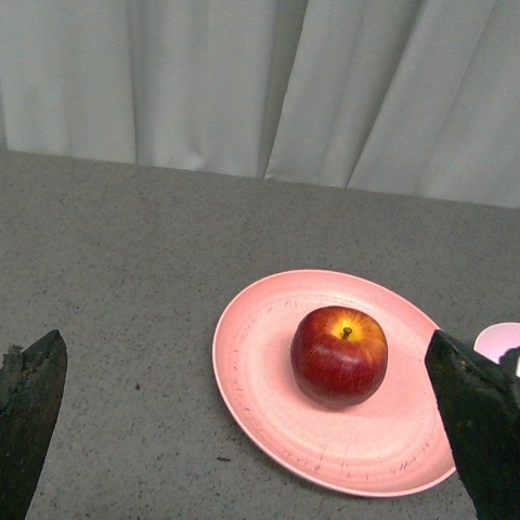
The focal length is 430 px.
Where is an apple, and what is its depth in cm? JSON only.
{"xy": [338, 352], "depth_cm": 33.1}
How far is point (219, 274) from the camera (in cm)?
49.8
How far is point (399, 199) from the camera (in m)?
0.659
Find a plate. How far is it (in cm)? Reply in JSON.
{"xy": [384, 446], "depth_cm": 34.8}
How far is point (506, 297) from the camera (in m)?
0.508
